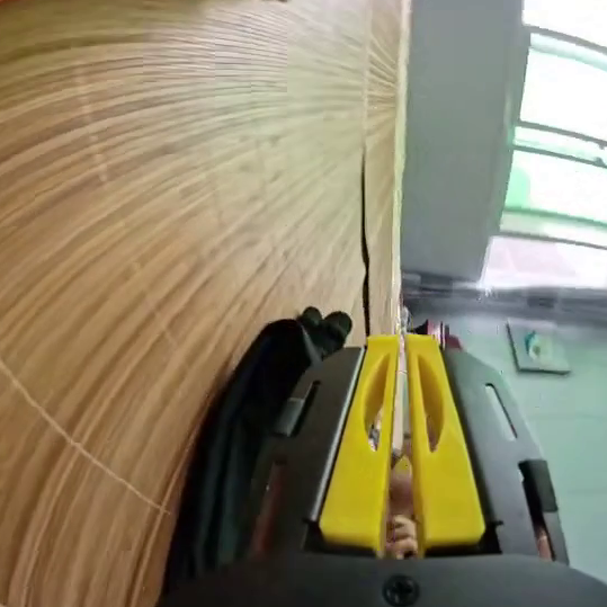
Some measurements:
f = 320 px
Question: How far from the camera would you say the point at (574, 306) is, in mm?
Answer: About 3134 mm.

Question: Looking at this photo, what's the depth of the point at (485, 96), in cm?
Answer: About 228.2 cm.

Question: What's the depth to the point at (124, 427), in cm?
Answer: About 19.2 cm.

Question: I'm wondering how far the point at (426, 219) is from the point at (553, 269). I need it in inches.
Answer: About 74.0 in.

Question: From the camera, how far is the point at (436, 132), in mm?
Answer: About 2642 mm.

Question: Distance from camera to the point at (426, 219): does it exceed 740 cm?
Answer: No.

